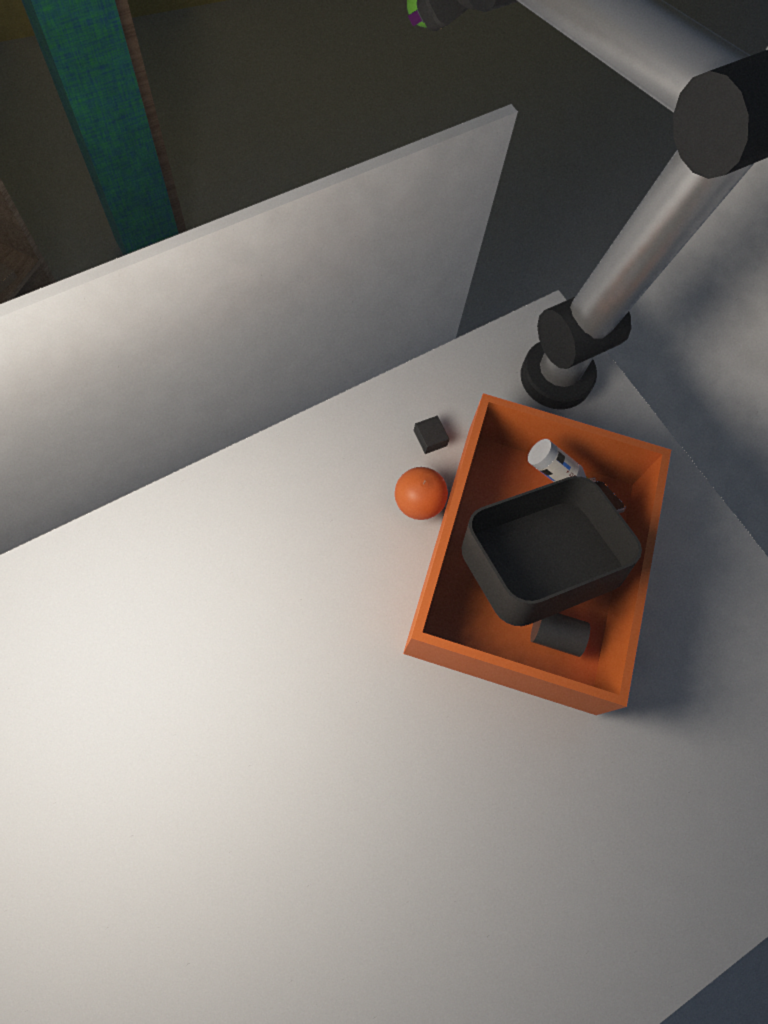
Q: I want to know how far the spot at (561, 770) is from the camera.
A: approx. 1048 mm
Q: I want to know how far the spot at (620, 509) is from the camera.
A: approx. 1127 mm
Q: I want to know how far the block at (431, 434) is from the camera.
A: approx. 1196 mm
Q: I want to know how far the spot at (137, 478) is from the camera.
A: approx. 1615 mm
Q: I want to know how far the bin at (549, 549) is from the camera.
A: approx. 1063 mm
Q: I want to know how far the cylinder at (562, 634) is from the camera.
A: approx. 1064 mm
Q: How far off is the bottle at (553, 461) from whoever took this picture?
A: approx. 1082 mm
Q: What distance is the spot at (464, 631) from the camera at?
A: approx. 1108 mm
